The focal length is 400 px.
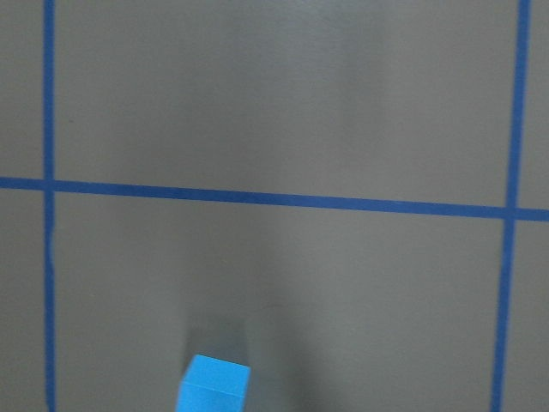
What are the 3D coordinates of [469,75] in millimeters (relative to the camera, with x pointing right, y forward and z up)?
(165, 334, 110)

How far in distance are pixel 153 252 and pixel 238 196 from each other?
0.303ft

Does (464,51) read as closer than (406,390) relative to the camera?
Yes

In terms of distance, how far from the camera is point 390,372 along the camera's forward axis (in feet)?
1.163

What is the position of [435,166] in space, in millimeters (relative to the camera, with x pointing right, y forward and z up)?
(138, 340, 32)

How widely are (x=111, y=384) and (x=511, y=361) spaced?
362 millimetres

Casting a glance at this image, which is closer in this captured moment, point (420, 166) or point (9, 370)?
point (420, 166)

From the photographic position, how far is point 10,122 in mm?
353

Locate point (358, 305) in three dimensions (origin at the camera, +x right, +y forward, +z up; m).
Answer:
(0.074, 0.351, -0.090)

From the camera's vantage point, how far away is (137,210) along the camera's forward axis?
1.160ft

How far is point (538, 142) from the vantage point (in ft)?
1.098

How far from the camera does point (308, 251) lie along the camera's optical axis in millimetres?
350

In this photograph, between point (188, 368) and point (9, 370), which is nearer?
point (188, 368)

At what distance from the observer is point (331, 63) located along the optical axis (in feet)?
1.110

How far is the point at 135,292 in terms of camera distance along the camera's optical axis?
14.12 inches

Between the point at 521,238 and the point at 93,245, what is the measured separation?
377mm

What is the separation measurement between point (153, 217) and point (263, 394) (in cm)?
18.9

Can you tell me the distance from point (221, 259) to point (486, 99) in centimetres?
26.7

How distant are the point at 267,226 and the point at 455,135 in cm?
18.0

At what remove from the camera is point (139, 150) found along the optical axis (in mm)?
350

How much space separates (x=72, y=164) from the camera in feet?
1.159
